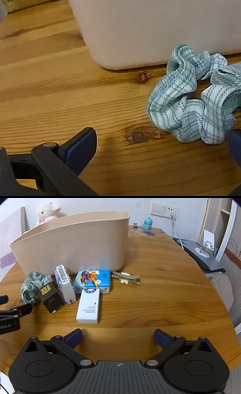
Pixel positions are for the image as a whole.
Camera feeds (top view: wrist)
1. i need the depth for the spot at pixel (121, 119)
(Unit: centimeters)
That's 20.8 cm.
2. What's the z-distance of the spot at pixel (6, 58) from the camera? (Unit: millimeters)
Depth: 326 mm.
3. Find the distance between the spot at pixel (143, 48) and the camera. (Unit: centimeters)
Depth: 21.5 cm.
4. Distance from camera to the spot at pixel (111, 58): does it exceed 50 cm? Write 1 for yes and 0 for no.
0
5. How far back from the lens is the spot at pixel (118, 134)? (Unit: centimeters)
Looks like 19.8 cm.
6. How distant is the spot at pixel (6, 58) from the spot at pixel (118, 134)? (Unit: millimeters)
223 mm or so.
